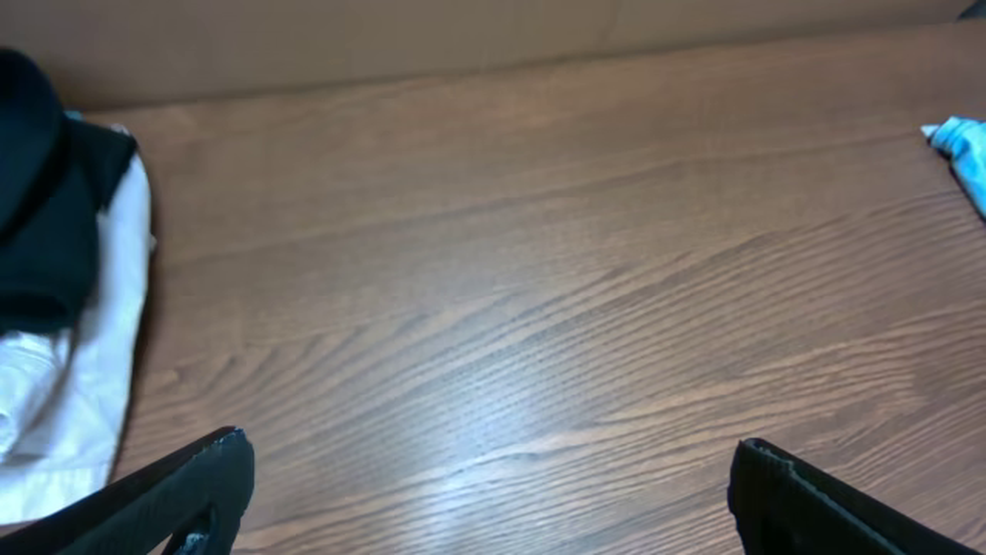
With respect to the fingers, the black garment seen at (63, 154) is located on the left.
The black garment seen at (63, 154) is at a depth of 307 mm.
The up/down move of the end effector in its own frame that lines it up with the black garment seen at (63, 154) is 6 mm up.
